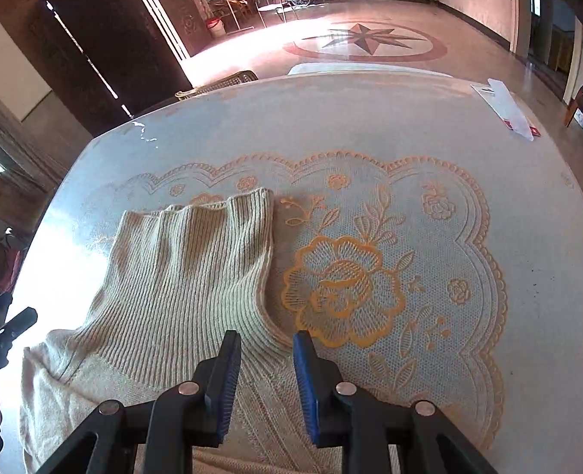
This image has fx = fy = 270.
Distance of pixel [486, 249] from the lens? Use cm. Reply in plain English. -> Measured from the camera, pixel [486, 249] is 20.5 centimeters away.
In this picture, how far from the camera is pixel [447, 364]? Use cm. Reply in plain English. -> In this image, the depth of pixel [447, 364] is roughly 16.5 centimeters.
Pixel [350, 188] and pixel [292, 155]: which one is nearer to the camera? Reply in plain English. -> In the comparison between pixel [350, 188] and pixel [292, 155], the closer to the camera is pixel [350, 188].
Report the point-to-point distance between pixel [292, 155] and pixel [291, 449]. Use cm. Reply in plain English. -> In the real scene, pixel [292, 155] and pixel [291, 449] are separated by 30.1 centimeters, point to point.
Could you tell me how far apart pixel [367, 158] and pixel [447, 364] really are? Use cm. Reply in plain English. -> Between pixel [367, 158] and pixel [447, 364], the distance is 22.7 centimeters.
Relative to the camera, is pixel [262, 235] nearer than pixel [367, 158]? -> Yes.
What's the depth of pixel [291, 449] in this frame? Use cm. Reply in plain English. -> Along the camera's viewing axis, pixel [291, 449] is 14.2 centimeters out.
